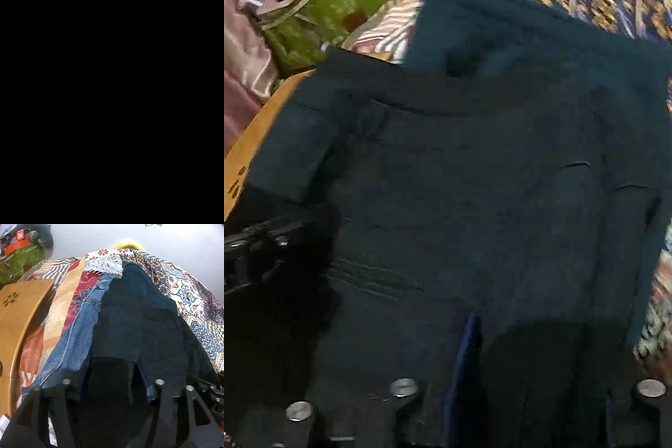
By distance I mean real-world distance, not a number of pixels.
A straight line from the spot at pixel (480,206) to the spot at pixel (289,140) would be 11.3 cm long.
The distance between the camera and the spot at pixel (289,140) comes out to 17.7 cm.
The spot at pixel (507,61) has a depth from the camera of 20.2 cm.
The distance between the camera and the spot at pixel (573,415) comes out to 9.6 cm.
The z-distance from the camera to the spot at pixel (480,206) is 15.3 cm.
The actual distance between the spot at pixel (573,415) and the spot at pixel (507,61) is close to 19.6 cm.
